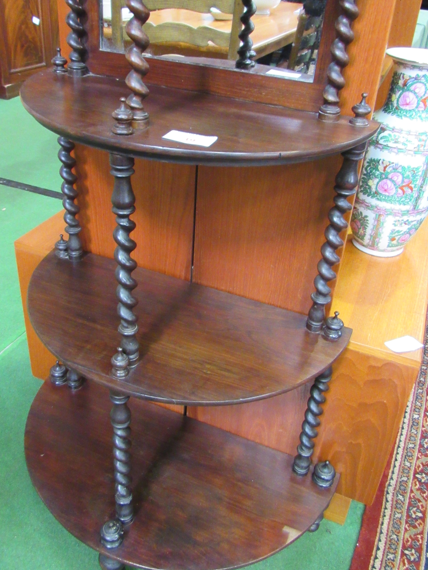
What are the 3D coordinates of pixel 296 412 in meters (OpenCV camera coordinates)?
(0.18, 0.28, 1.17)

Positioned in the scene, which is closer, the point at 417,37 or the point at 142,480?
the point at 142,480

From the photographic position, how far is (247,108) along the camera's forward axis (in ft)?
2.75

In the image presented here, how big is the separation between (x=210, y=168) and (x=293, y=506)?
2.34 feet

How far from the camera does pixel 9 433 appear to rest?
138 centimetres

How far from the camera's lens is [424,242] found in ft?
4.77

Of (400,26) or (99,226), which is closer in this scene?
(99,226)

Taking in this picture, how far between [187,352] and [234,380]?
0.10 m

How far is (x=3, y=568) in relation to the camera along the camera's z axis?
43.8 inches

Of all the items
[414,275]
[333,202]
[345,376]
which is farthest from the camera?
[414,275]

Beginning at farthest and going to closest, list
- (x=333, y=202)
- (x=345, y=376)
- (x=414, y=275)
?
(x=414, y=275) → (x=345, y=376) → (x=333, y=202)

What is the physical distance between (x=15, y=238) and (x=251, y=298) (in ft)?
4.52

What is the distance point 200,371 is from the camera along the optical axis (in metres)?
0.89

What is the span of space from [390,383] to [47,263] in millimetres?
770

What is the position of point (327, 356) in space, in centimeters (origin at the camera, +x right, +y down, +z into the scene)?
(20, 13, 96)

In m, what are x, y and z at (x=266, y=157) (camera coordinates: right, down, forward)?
(0.07, -0.16, 0.67)

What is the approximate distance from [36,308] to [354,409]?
2.24ft

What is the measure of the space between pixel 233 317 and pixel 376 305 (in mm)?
351

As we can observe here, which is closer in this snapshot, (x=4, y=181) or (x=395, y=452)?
(x=395, y=452)

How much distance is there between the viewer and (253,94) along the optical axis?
866mm

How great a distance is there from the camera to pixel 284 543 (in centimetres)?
106

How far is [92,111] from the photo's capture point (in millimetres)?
760

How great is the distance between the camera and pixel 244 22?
85 cm
